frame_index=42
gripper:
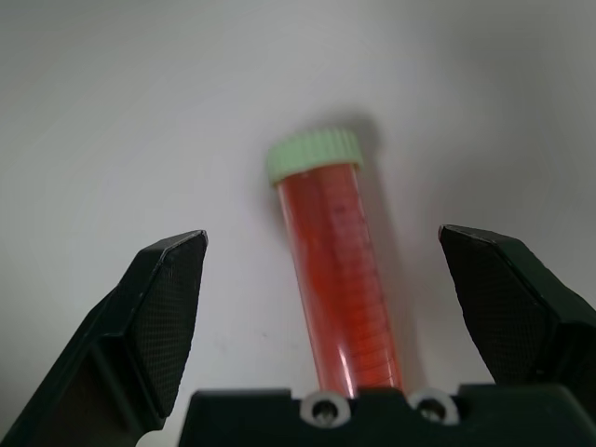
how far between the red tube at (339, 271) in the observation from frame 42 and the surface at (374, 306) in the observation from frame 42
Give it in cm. 1.6 cm
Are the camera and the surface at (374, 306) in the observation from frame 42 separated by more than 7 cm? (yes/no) yes
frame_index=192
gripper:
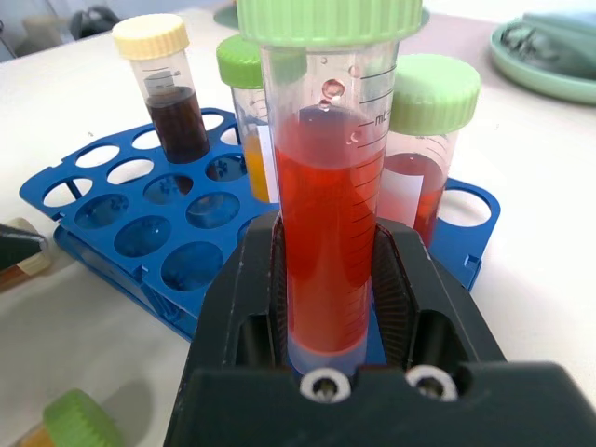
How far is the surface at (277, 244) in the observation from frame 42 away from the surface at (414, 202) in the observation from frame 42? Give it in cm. 5.2 cm
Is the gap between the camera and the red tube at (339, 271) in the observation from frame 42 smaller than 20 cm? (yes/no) yes
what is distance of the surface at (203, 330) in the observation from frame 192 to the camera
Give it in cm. 6.3 cm
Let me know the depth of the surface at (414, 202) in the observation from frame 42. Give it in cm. 13.3 cm
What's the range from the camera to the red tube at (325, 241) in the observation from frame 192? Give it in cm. 8.7 cm
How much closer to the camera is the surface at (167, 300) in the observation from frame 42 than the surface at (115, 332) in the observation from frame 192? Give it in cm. 11.7 cm
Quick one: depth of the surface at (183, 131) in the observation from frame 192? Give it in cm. 20.3 cm
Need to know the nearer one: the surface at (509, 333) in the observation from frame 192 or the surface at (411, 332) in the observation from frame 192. the surface at (411, 332) in the observation from frame 192
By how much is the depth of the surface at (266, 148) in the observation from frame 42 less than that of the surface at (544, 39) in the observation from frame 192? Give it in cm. 19.6 cm
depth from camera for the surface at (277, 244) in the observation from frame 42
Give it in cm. 13.5 cm
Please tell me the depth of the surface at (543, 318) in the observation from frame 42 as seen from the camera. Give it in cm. 6.2 cm
